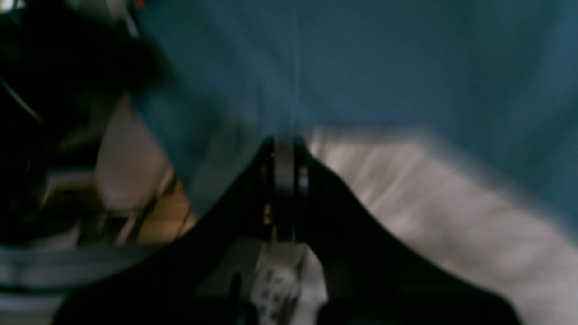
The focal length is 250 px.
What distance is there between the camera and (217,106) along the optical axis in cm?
25.5

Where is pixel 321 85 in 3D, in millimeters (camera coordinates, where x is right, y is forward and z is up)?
(26, 198, 61)

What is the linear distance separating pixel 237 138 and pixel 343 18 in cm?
13.5

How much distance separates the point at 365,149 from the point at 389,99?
0.038 metres

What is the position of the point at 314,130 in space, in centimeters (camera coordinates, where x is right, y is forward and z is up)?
(2.0, 19.5, 2.6)

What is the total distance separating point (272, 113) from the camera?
217mm

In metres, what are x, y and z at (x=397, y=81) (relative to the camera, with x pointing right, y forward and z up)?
(0.075, 0.171, 0.056)

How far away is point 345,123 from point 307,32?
8.9 centimetres

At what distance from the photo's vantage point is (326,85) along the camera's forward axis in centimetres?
19.6

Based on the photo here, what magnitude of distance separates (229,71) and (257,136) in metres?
0.084

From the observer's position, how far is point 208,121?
260 millimetres

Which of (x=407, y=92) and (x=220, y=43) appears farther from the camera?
(x=220, y=43)

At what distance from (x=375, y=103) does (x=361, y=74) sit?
0.083 feet

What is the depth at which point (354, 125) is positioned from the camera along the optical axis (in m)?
0.181

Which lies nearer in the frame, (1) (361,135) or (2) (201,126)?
(1) (361,135)

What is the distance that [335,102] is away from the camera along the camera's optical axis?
191 mm

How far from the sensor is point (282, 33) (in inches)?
8.79

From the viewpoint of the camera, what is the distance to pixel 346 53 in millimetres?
191

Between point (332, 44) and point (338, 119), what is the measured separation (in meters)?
0.062

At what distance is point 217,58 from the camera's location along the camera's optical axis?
266 mm

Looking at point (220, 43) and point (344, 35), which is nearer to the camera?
point (344, 35)
